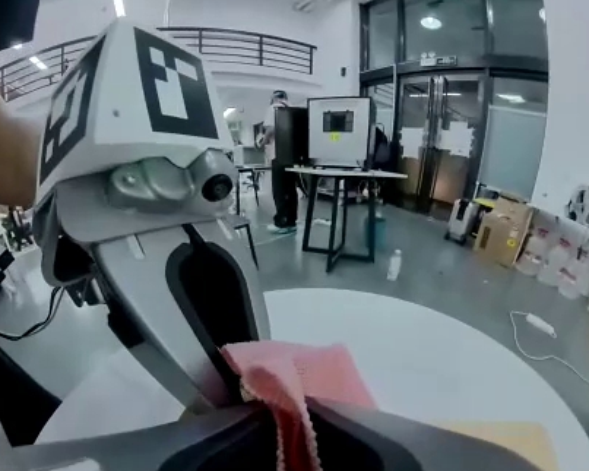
Less than 1.7 metres from the camera: is that where the spot at (x=446, y=173) is? Reply YES or NO.
NO
Less than 0.7 metres from the camera: is that where the spot at (x=325, y=117) is? Reply YES or NO.
NO
Less than 0.03 metres from the camera: is that where the spot at (x=107, y=272) is? Reply YES or NO.
NO
Less than 3 metres from the camera: is that where the spot at (x=431, y=266) is? Reply YES or NO.
YES
Less than 0.7 metres from the camera: is that where the spot at (x=395, y=262) is? Reply YES or NO.
NO
Less than 0.5 metres from the camera: is that where the spot at (x=363, y=300) is? Reply YES or NO.
YES
I want to know how far the spot at (x=446, y=173) is from the spot at (x=347, y=84). Answer in a sentence.
The Euclidean distance from the spot at (x=446, y=173) to the spot at (x=347, y=84) measures 2.85 metres.
Find the distance between the spot at (x=347, y=84) and the camera. Answer in a sentence.
From where the picture was taken, the spot at (x=347, y=84) is about 4.52 metres away.
